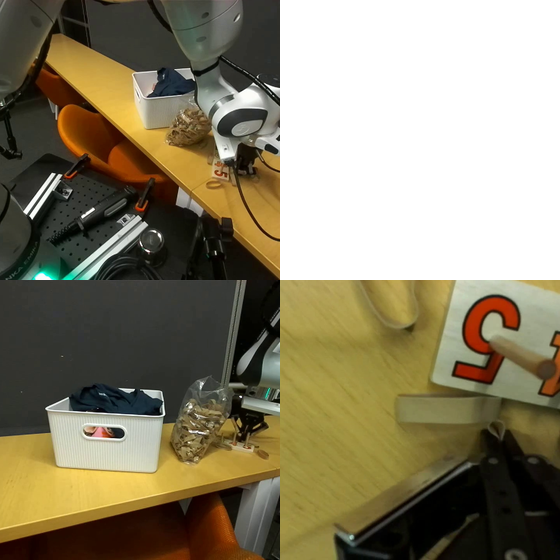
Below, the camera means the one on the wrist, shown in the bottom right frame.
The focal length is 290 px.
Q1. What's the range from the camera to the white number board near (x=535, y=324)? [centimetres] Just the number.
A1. 12.9

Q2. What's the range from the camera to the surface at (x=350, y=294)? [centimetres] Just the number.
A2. 13.2

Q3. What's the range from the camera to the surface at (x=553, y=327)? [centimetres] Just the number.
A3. 12.9

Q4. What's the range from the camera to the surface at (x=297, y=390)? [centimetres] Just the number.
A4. 15.1

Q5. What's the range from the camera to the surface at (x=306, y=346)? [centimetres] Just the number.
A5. 14.2

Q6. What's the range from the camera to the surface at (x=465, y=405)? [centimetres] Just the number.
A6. 14.9

